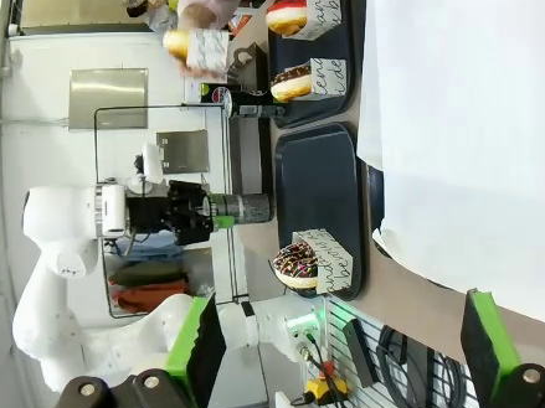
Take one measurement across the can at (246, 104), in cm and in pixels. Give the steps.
True size ~ 10.8 cm
Edge pixels: (224, 104), (281, 104)
Size in the image = 281 - 224 = 57 px
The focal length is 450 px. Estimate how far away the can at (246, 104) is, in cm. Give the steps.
Depth = focal length * true size / size in the image = 450 * 10.8 / 57 = 85.3 cm
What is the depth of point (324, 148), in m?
0.716
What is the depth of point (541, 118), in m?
0.323
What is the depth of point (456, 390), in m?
0.661
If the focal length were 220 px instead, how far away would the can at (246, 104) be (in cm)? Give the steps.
Depth = focal length * true size / size in the image = 220 * 10.8 / 57 = 41.7 cm
